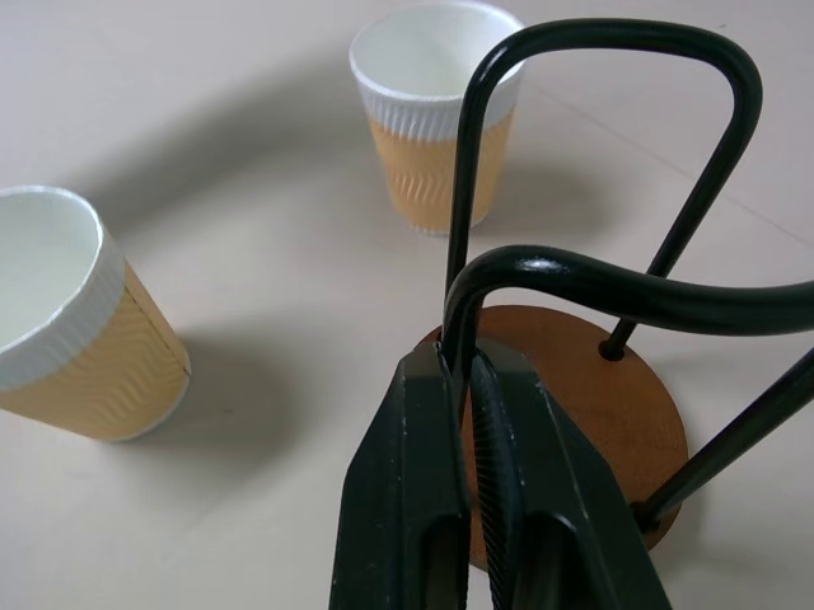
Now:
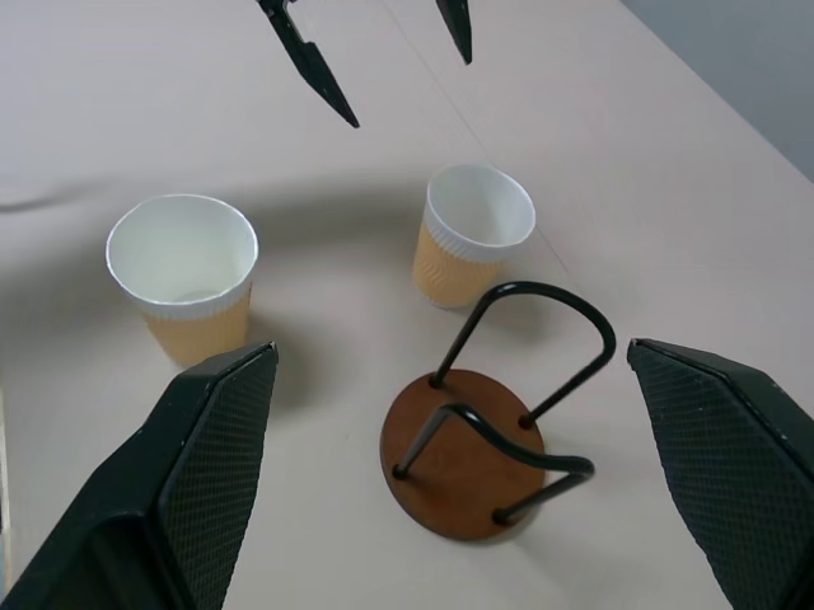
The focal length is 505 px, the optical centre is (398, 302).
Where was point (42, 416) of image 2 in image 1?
out of view
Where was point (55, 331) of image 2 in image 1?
out of view
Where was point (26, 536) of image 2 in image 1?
out of view
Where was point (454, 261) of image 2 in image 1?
[432, 153]
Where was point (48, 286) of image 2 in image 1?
out of view
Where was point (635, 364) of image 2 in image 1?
on the gripper
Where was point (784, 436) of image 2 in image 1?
on the gripper
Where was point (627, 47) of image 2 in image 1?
out of view
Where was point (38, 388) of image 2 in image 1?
out of view
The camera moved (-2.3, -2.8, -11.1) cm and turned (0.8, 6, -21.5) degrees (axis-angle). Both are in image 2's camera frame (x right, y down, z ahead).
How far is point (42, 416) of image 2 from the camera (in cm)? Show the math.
Same point in image 1: out of view, so can't triangulate
Depth by eye ≈ 28.0 cm
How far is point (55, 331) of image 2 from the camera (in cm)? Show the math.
Same point in image 1: out of view, so can't triangulate
Depth by eye ≈ 30.6 cm
